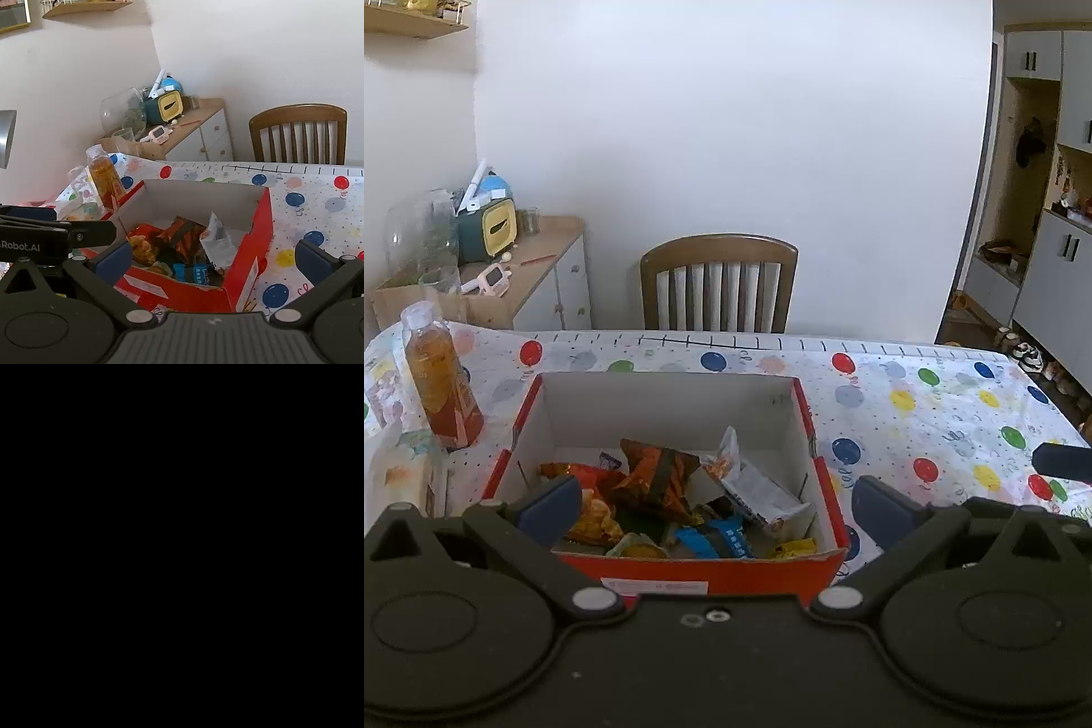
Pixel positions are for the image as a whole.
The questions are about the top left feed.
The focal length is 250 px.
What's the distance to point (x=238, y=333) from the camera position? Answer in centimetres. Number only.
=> 5
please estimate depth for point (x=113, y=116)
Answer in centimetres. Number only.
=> 97
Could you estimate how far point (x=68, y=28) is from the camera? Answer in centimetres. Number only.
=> 81
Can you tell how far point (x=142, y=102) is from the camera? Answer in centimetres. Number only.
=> 107
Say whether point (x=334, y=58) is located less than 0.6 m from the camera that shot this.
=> No.
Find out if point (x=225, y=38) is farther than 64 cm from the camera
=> Yes.
